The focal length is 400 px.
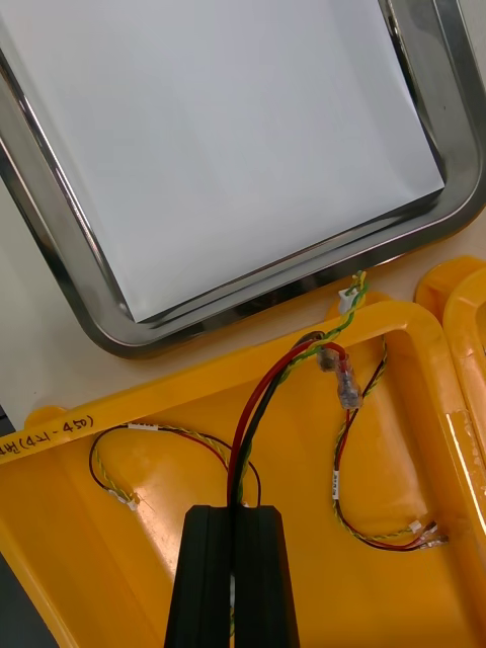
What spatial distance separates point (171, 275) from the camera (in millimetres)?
268

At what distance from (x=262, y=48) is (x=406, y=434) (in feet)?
0.866

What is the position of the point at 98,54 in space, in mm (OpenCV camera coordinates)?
(-82, -163, 239)

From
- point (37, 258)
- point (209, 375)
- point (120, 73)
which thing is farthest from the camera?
point (37, 258)

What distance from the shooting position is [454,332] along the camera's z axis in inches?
7.61

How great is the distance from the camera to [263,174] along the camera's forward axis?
245 mm

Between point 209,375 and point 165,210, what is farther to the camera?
point 165,210

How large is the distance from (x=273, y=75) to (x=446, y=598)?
397 mm

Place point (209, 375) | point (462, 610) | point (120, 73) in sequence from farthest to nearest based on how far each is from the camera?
point (462, 610)
point (120, 73)
point (209, 375)

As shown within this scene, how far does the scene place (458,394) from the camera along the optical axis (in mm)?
201

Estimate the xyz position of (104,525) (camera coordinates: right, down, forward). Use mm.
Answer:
(-109, 170, 332)

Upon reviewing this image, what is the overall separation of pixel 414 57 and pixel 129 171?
17.6cm

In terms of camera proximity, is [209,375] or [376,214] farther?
[376,214]

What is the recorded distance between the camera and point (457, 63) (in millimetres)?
194

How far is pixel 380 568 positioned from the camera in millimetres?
310

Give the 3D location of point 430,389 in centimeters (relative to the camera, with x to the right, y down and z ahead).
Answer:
(10.0, 3.3, 20.2)

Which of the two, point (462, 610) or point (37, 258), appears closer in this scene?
point (37, 258)

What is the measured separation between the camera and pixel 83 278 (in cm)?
25.3

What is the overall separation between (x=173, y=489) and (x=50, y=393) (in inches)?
4.85

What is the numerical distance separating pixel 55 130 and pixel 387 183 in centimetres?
21.1

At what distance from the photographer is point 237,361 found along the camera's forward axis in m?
0.210

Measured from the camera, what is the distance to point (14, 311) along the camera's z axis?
0.982 ft

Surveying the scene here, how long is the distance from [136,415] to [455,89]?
240mm
